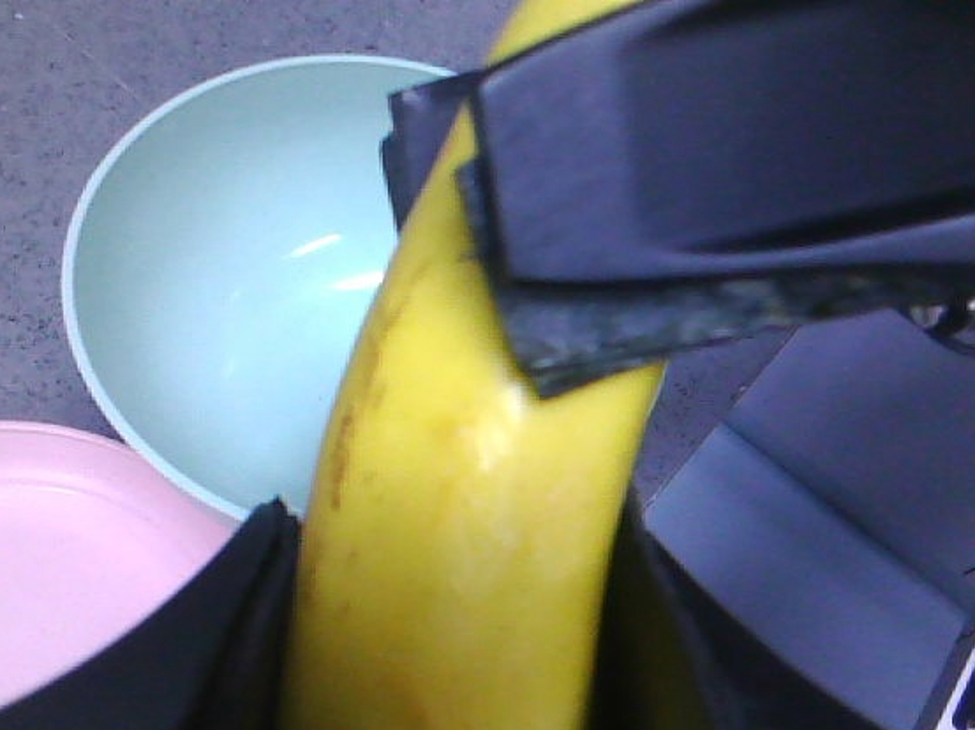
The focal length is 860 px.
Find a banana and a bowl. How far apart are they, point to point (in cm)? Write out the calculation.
Banana: at (466, 506), depth ≈ 9.3 cm
Bowl: at (231, 242), depth ≈ 34.9 cm
Gap across the image ≈ 11.7 cm
Depth gap = 34.9 - 9.3 = 25.6 cm
Straight-line distance = √(gap across the image² + depth gap²) = √(11.7² + 25.6²) = 28.1 cm
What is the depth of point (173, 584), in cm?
30.7
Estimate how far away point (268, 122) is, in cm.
33.1
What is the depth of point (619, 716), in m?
0.10
